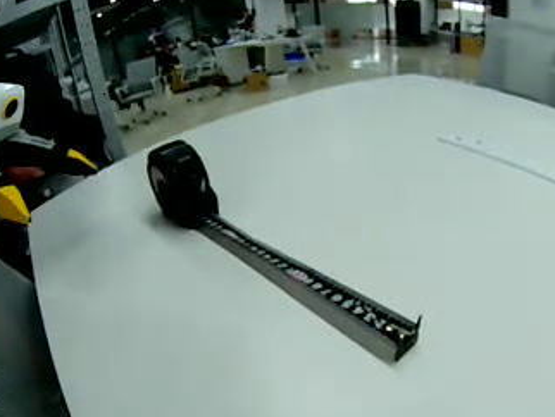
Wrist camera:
Q1. Please tell me whether the spot at [283, 199] or the spot at [188, 28] is farther from the camera.
A1. spot at [188, 28]

Q2. Between the spot at [209, 250] and the spot at [56, 35], which is at greater depth?
A2. spot at [56, 35]

Q3. How far do you reckon the spot at [283, 199] is from the spot at [209, 250] (feet)? Number only.
A3. 0.4

Q4. Has the spot at [273, 12] got more than 9 ft of space between it and the camera? (Y/N)
A4. Y

Q5. Say how far the spot at [56, 35] is from the spot at [162, 18]. Give it in feet. Number only.
A5. 15.8

Q6. Work out how far the spot at [188, 28] is from the spot at [273, 12]. Give it in feet. Number only.
A6. 4.7

Q7. between the spot at [31, 228] and the spot at [162, 18] which is further from camera
A7. spot at [162, 18]

